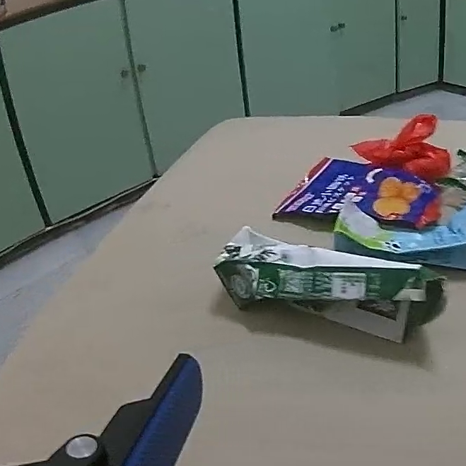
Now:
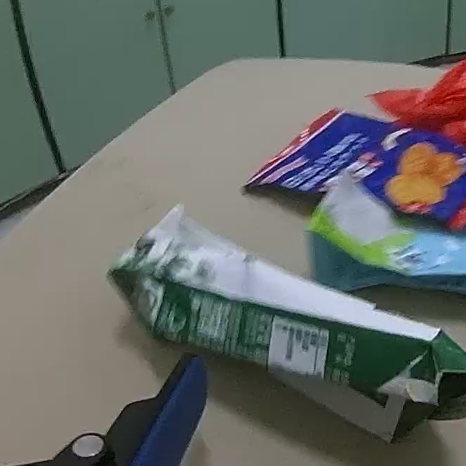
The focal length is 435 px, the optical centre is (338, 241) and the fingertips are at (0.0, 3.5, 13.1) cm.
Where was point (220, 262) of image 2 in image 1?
[294, 249]
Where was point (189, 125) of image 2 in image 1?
[213, 175]
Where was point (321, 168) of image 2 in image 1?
[326, 199]
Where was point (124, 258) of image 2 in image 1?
[220, 258]
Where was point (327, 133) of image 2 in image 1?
[324, 175]
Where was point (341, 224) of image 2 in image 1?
[351, 228]
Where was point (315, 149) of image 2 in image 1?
[318, 187]
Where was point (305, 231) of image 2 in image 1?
[333, 232]
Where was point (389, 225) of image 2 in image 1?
[378, 229]
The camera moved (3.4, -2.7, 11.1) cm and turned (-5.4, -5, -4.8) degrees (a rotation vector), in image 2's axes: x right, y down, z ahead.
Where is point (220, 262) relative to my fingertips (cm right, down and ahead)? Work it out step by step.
Match in image 1: (294, 249)
Lens distortion: small
Corrected for the turn = (294, 249) rotated by (5.4, 5, 4.8) degrees = (333, 206)
Shift in x = 333 - 220 = 113 px
Pixels from centre = 333 - 338 = -5 px
Depth = (focal length · move right - pixels from centre · move ahead) / shift = (435 · 3.4 - (-5) · 11.1) / 113 = (1479 - (-55.5)) / 113 = 1534.5 / 113 = 13.6 cm
Right of the camera = (x - centre x) · depth / focal length = (220 - 338) · 13.6 / 435 = -3.7 cm
Down from the camera = (y - centre y) · depth / focal length = (262 - 241) · 13.6 / 435 = 0.7 cm
Offset = (right, down, depth) - fingertips = (-3.7, 0.7, 13.6) - (0.0, 3.5, 13.1) = (-3.7, -2.8, 0.5) cm
Between the fingers? no
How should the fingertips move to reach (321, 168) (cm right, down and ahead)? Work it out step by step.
Match in image 1: (326, 199)
Lens distortion: small
Corrected for the turn = (326, 199) rotated by (5.4, 5, 4.8) degrees = (369, 158)
Shift in x = 369 - 321 = 48 px
Pixels from centre = 369 - 338 = 31 px
Depth = (focal length · move right - pixels from centre · move ahead) / shift = (435 · 3.4 - 31 · 11.1) / 48 = (1479 - 344.1) / 48 = 1134.9 / 48 = 23.6 cm
Right of the camera = (x - centre x) · depth / focal length = (321 - 338) · 23.6 / 435 = -0.9 cm
Down from the camera = (y - centre y) · depth / focal length = (168 - 241) · 23.6 / 435 = -4.0 cm
Offset = (right, down, depth) - fingertips = (-0.9, -4.0, 23.6) - (0.0, 3.5, 13.1) = (-0.9, -7.5, 10.5) cm
Between the fingers? no
